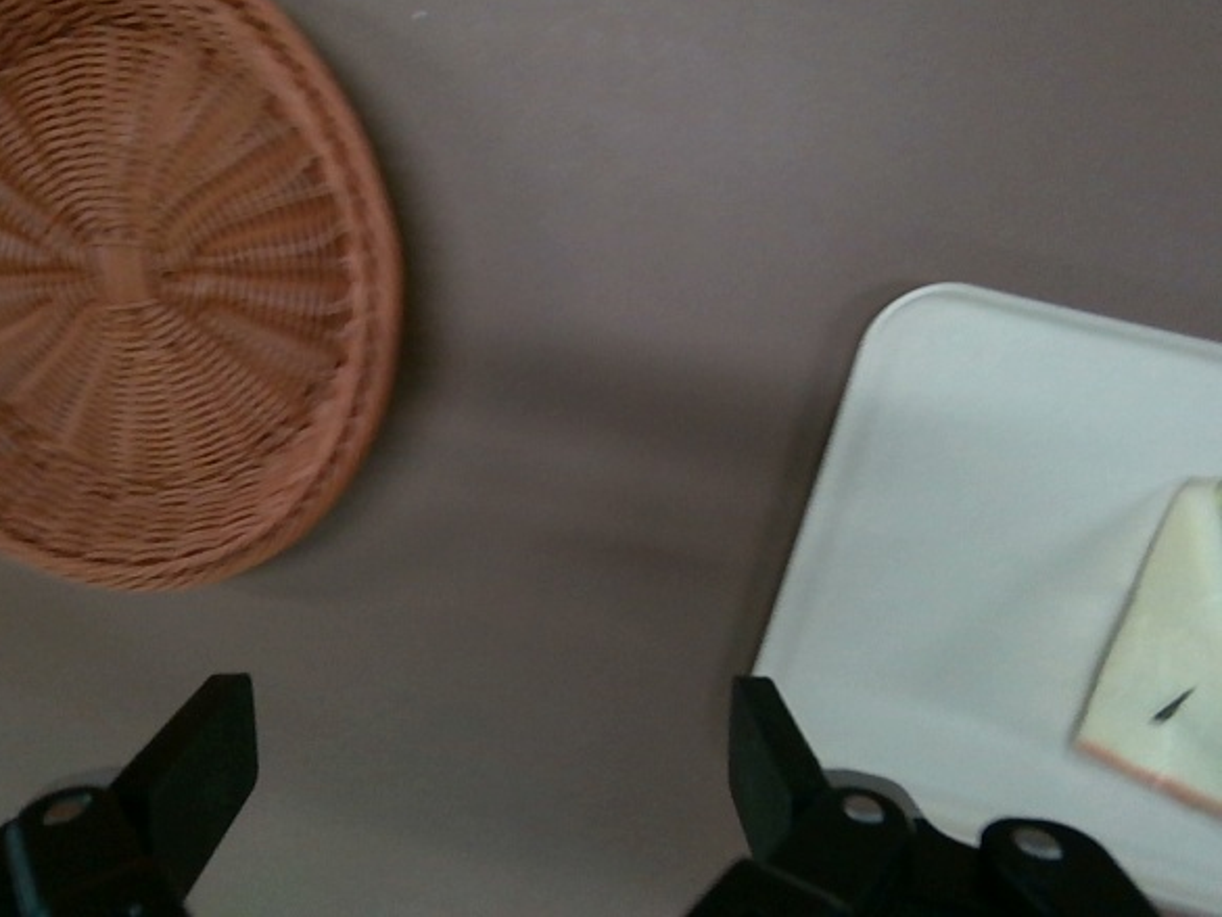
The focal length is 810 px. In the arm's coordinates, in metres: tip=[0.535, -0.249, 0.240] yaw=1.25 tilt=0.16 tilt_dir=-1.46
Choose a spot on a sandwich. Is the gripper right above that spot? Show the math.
Sandwich: pixel (1170, 646)
Where the gripper would land: (600, 423)
Error right in the image ~ 0.263 m
Error up in the image ~ -0.100 m
Image right, in the arm's axes = (cos(yaw), sin(yaw)) = (cos(1.25), sin(1.25)) = (0.315, 0.949)
Image up, in the arm's axes = (-sin(yaw), cos(yaw)) = (-0.949, 0.315)
Move = error right * image right + error up * image up = 0.263 * (0.315, 0.949) + (-0.100) * (-0.949, 0.315) = (0.178, 0.218) m
New position = tip + move = (0.535, -0.249) + (0.178, 0.218) = (0.713, -0.031) m
Distance to move = sqrt(0.178**2 + 0.218**2) = 0.281 m
Lined up (within 0.02 m)? 0.281 >= 0.02, so no
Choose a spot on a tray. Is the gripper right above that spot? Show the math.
Tray: pixel (972, 521)
Where the gripper would land: (600, 423)
Error right in the image ~ 0.173 m
Error up in the image ~ -0.044 m
Image right, in the arm's axes = (cos(yaw), sin(yaw)) = (cos(1.25), sin(1.25)) = (0.315, 0.949)
Image up, in the arm's axes = (-sin(yaw), cos(yaw)) = (-0.949, 0.315)
Move = error right * image right + error up * image up = 0.173 * (0.315, 0.949) + (-0.044) * (-0.949, 0.315) = (0.096, 0.150) m
New position = tip + move = (0.535, -0.249) + (0.096, 0.150) = (0.631, -0.099) m
Distance to move = sqrt(0.096**2 + 0.150**2) = 0.178 m
Lined up (within 0.02 m)? 0.178 >= 0.02, so no
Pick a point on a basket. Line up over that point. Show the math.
Basket: pixel (115, 268)
Where the gripper would land: (600, 423)
Error right in the image ~ -0.236 m
Error up in the image ~ 0.075 m
Image right, in the arm's axes = (cos(yaw), sin(yaw)) = (cos(1.25), sin(1.25)) = (0.315, 0.949)
Image up, in the arm's axes = (-sin(yaw), cos(yaw)) = (-0.949, 0.315)
Move = error right * image right + error up * image up = -0.236 * (0.315, 0.949) + 0.075 * (-0.949, 0.315) = (-0.146, -0.200) m
New position = tip + move = (0.535, -0.249) + (-0.146, -0.200) = (0.389, -0.449) m
Distance to move = sqrt((-0.146)**2 + (-0.200)**2) = 0.248 m
Already lined up (within 0.02 m)? 0.248 >= 0.02, so no
